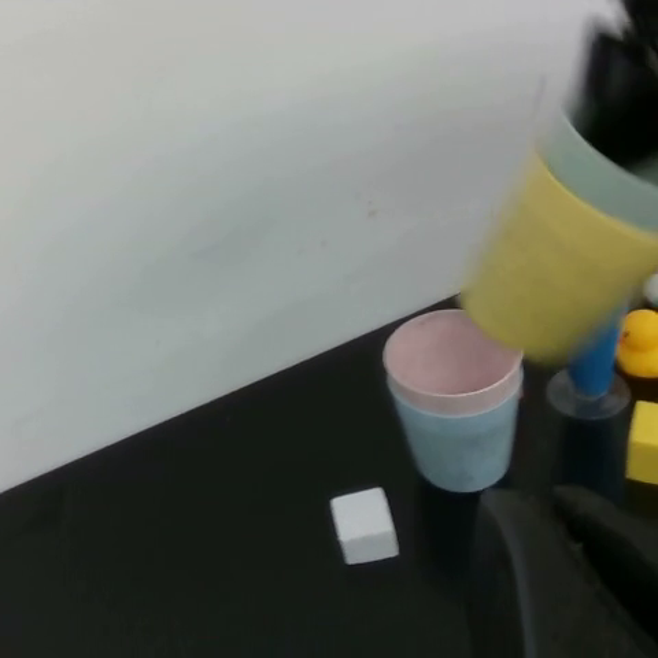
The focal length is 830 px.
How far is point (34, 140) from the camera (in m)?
0.535
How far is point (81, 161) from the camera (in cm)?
55.3
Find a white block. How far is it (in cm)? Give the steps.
Location: (361, 514)
Opposite edges: (355, 492), (372, 560)
Size in pixels = sqrt((372 - 355)^2 + (560 - 492)^2) = 70 px
Actual size ≈ 4.4 cm
Distance from the camera = focal length * actual size / size in pixels = 830 * 4.4 / 70 = 52.2 cm
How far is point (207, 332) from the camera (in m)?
0.669
